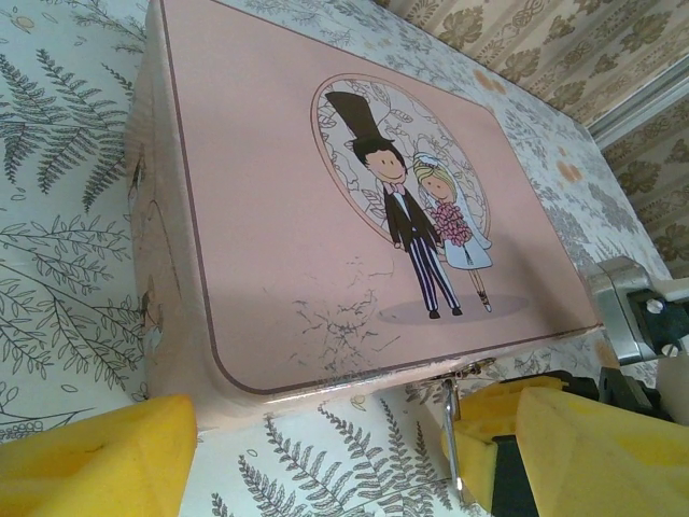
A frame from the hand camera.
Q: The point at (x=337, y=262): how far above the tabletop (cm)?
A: 8.5 cm
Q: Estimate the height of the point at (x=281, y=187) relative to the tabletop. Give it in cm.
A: 8.6 cm
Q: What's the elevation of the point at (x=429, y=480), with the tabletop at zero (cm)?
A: 0.0 cm
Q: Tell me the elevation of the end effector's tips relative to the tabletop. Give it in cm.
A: 11.7 cm
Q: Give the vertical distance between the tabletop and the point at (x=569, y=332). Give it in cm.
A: 8.5 cm
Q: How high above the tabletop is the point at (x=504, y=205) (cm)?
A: 8.6 cm
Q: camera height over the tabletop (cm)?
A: 19.7 cm
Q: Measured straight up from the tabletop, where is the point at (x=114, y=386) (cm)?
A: 0.0 cm
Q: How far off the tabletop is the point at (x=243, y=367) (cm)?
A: 8.6 cm
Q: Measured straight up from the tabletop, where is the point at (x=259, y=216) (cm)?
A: 8.6 cm
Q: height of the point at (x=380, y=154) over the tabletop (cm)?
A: 8.6 cm
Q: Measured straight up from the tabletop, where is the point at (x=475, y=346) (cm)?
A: 8.5 cm
